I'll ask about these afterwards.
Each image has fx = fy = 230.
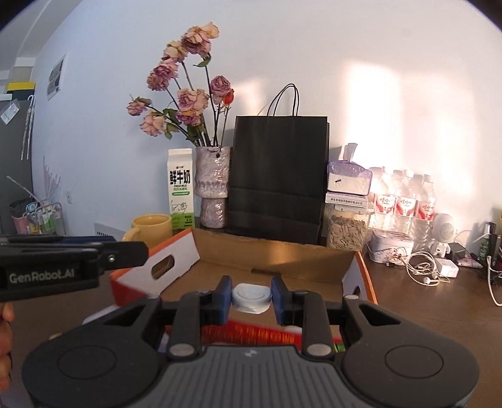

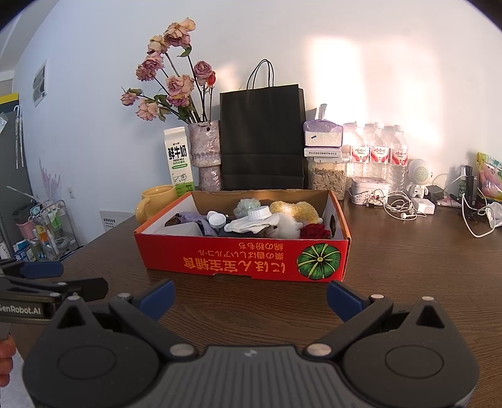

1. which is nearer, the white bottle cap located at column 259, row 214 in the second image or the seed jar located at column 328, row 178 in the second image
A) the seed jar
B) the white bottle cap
B
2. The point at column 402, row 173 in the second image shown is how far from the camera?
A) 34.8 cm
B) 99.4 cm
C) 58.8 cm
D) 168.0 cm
C
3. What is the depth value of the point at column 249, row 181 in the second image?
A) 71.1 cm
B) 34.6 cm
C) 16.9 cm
A
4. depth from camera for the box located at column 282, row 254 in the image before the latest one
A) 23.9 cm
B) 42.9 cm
B
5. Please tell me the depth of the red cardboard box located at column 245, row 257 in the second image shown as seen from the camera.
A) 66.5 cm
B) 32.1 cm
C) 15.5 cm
B
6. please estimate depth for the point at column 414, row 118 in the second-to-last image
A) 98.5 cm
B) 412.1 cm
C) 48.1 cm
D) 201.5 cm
C
